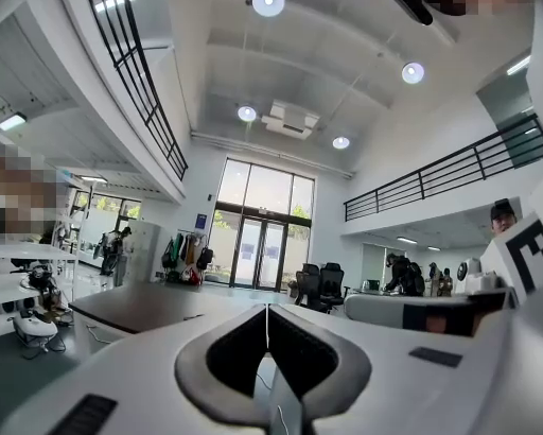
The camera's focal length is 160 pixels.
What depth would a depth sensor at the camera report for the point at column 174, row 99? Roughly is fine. 3.2 meters
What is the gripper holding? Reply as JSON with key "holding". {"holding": null}
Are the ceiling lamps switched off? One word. No
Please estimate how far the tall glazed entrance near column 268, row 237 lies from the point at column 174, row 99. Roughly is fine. 5.1 meters
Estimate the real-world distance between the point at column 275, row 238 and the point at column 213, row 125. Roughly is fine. 4.7 meters
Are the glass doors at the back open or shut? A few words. They look shut.
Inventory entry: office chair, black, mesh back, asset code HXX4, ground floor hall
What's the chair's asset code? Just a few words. Asset code HXX4
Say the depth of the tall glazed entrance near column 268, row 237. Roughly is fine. 5.7 meters
